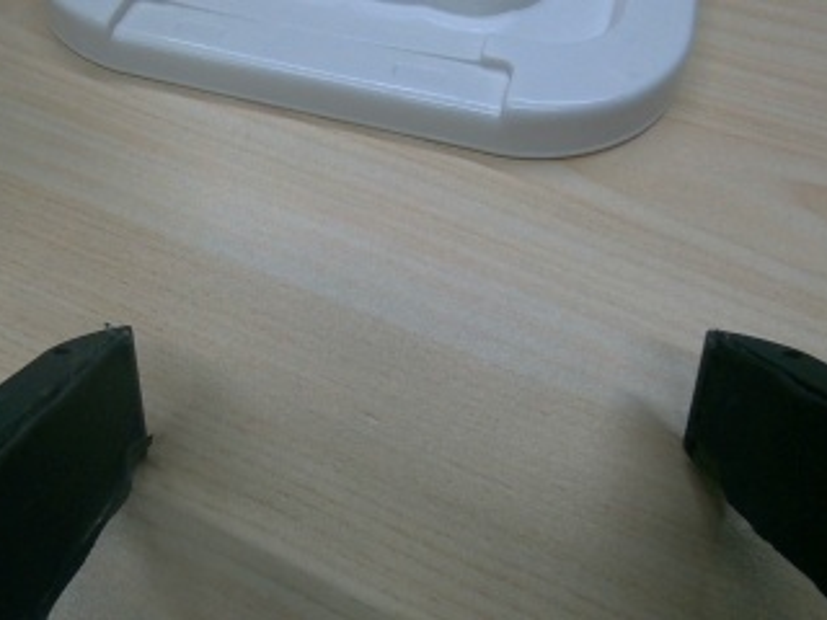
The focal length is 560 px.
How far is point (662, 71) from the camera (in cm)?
12.1
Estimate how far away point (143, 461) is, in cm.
9.5
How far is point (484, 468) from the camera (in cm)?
9.5
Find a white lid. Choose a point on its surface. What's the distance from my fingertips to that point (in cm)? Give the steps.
Where the fingertips would meet: at (407, 342), depth ≈ 11.2 cm
White lid: at (525, 78), depth ≈ 12.0 cm
Forward = object depth − fingertip depth = 12.0 − 11.2 = 0.8 cm
Right of the fingertips ≈ 2.6 cm
Down from the fingertips ≈ -5.6 cm
Distance = √(forward² + right² + down²) = √(0.8² + 2.6² + (-5.6)²) = 6.2 cm
